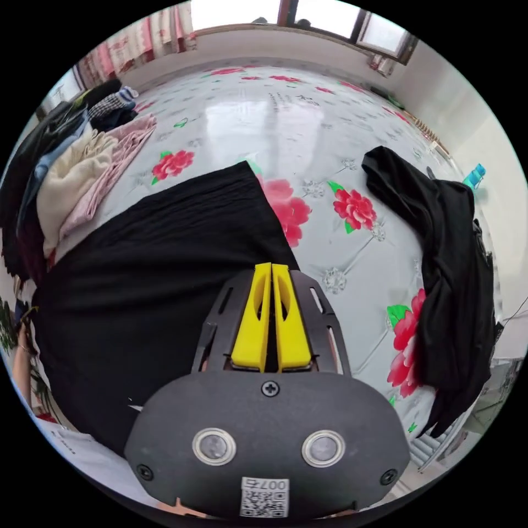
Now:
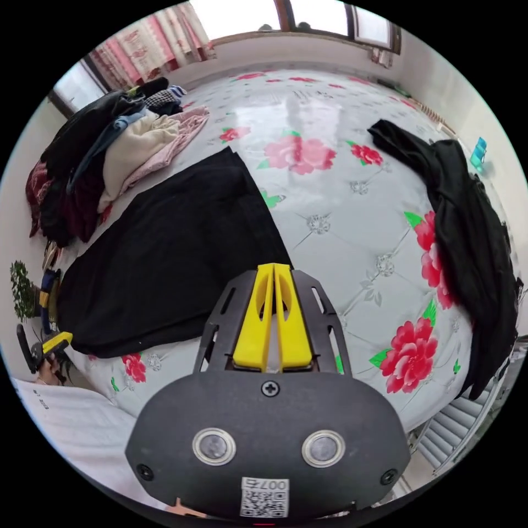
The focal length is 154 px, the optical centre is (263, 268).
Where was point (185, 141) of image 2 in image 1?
[115, 173]
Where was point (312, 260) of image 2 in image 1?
hidden
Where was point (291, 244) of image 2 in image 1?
hidden
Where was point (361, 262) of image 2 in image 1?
hidden
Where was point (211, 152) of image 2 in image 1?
[138, 197]
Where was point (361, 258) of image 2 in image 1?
hidden
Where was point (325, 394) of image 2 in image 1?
on the gripper
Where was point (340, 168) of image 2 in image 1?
[313, 244]
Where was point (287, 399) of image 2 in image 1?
on the gripper
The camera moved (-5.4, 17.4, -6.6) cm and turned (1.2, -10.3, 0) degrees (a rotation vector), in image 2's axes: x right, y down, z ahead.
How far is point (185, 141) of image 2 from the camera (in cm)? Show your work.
In image 1: (115, 173)
Lens distortion: too large to triangulate
Depth ~ 33.0 cm
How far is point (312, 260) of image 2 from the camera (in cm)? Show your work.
In image 1: hidden, so can't triangulate
Depth ~ 21.8 cm
